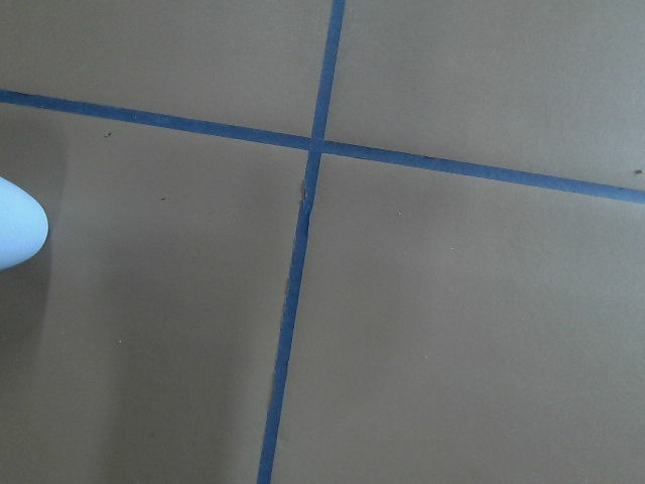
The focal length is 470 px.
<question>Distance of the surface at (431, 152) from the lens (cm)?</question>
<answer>I'd say 37.0 centimetres.</answer>
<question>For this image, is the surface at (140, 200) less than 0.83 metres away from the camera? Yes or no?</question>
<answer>yes</answer>
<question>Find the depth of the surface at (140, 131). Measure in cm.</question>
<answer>Looks like 36.0 centimetres.</answer>
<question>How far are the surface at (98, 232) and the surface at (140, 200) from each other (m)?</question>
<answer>Roughly 0.040 metres in a straight line.</answer>
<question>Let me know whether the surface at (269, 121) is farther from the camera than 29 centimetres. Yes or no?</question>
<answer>yes</answer>
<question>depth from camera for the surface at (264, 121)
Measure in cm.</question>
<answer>36.5 centimetres, roughly.</answer>
